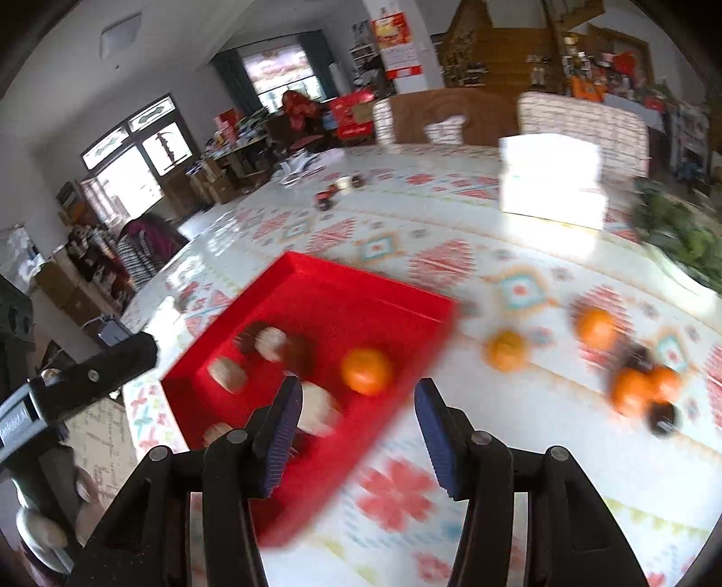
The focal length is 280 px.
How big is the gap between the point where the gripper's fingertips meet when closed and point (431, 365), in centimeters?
9.1

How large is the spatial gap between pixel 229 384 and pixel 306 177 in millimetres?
600

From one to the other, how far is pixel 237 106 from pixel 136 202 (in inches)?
99.51

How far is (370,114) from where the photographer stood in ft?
7.053

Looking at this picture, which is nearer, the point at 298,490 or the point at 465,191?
the point at 298,490

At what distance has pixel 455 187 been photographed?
0.397 m

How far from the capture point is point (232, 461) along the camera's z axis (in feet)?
0.207

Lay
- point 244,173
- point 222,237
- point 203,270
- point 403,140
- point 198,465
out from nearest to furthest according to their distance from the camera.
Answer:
point 198,465, point 203,270, point 222,237, point 403,140, point 244,173

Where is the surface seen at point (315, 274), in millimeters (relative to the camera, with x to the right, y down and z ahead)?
(-50, -45, 329)

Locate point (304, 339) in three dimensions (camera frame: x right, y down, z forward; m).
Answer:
(-0.047, 0.025, 0.248)

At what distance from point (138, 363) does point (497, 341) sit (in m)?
0.214

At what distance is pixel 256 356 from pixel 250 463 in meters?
0.221

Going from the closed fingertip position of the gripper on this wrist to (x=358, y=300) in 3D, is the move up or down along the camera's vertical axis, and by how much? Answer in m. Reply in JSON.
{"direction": "up", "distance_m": 0.048}

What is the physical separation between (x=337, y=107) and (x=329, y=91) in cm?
370.3

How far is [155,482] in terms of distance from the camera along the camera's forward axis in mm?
49

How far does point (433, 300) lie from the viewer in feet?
0.719

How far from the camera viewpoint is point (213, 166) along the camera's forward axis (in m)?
3.426

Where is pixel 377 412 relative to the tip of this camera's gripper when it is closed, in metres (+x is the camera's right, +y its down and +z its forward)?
(0.012, 0.025, 0.032)

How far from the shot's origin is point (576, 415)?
142 millimetres

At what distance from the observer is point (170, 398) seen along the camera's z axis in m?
0.240

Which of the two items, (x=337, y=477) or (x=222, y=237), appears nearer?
(x=337, y=477)

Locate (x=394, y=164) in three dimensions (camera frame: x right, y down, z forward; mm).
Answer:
(83, -322, 542)

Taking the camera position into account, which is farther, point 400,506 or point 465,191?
point 465,191

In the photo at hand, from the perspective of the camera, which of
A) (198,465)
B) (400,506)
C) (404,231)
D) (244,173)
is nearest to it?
(198,465)

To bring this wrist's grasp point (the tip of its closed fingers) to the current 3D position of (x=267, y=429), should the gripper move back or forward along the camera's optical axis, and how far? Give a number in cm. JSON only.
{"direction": "back", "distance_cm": 4.9}

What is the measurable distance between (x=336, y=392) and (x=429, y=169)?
0.456 metres

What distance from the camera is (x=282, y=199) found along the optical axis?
605mm
